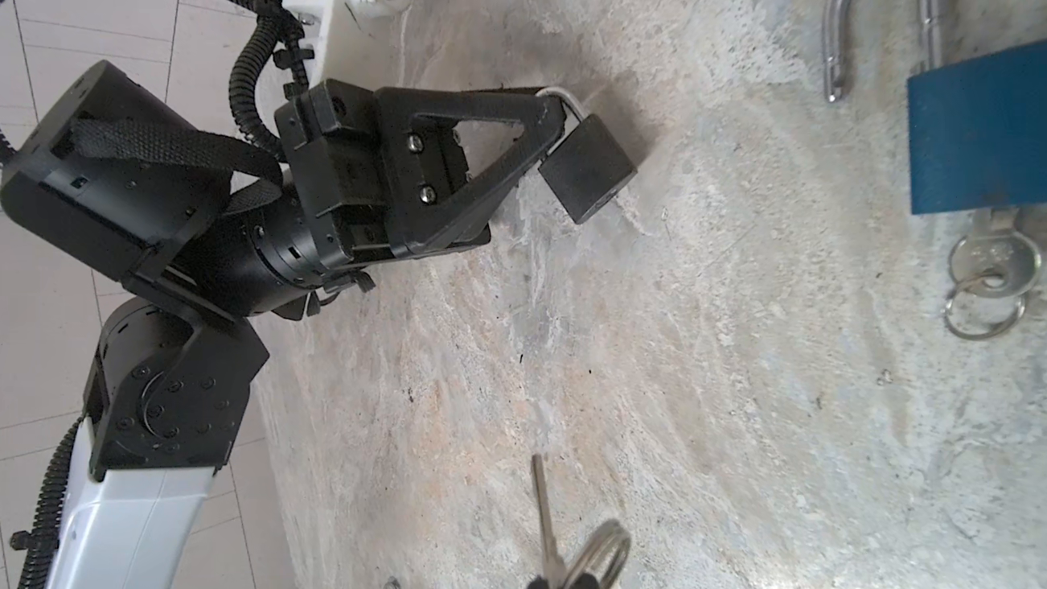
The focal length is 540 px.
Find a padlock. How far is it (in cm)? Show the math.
Pixel: (589, 165)
Opposite edges: (540, 172), (604, 125)
Size in pixels = √((604 − 540)² + (172 − 125)²) = 79 px
True size ≈ 3.2 cm
Distance from the camera = focal length × true size / size in pixels = 540 × 3.2 / 79 = 21.9 cm
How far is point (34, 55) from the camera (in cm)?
55.3
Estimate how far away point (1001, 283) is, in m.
0.138
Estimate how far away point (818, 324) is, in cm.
18.1
